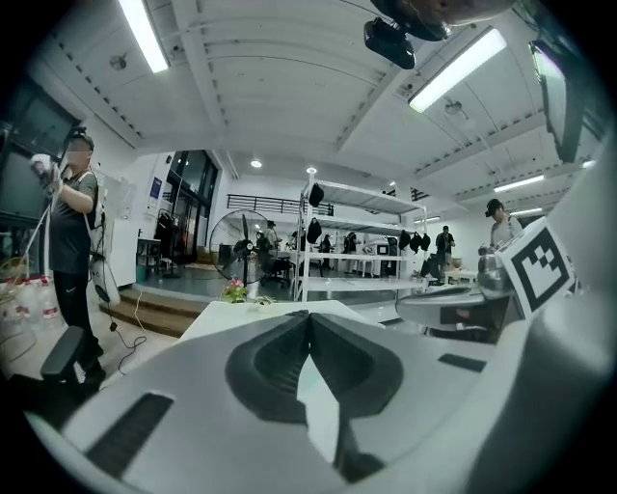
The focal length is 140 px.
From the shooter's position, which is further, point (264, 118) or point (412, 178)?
point (412, 178)

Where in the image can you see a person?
(72,241)

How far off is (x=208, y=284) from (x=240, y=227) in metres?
1.869

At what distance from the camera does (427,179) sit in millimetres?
2755

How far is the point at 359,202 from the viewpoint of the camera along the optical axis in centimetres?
215.4

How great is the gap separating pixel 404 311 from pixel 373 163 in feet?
10.007

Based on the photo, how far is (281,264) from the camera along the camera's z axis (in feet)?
9.487

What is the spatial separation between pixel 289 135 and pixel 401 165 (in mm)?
2311

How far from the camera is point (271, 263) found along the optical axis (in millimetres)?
1651

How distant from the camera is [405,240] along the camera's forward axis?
1.775 meters

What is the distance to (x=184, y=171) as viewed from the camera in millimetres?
3559

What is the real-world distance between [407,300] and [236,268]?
1.543 metres

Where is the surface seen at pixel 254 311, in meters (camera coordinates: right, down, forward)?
(-0.242, 0.308, 0.604)

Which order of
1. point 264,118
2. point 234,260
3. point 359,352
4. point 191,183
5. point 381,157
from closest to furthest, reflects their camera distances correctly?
1. point 359,352
2. point 234,260
3. point 264,118
4. point 381,157
5. point 191,183

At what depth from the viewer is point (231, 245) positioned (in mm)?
1380

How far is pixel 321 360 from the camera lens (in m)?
0.086

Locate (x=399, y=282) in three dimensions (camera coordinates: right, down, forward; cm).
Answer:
(145.7, 61.9, 206.1)
